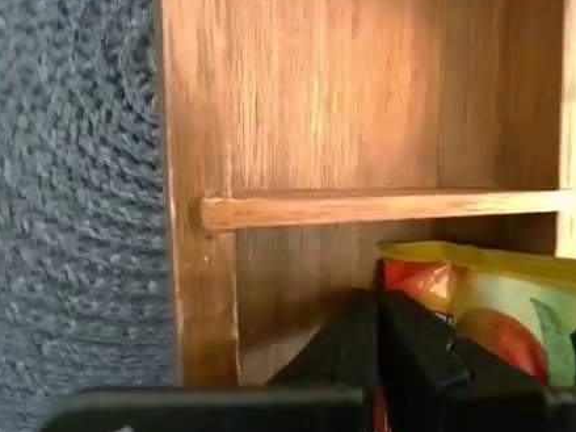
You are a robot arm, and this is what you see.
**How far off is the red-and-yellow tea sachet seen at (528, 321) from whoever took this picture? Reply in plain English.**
It's 7.5cm away.

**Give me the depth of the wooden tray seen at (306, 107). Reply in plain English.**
That's 10.1cm.

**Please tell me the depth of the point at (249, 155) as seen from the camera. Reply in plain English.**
That's 9.7cm.

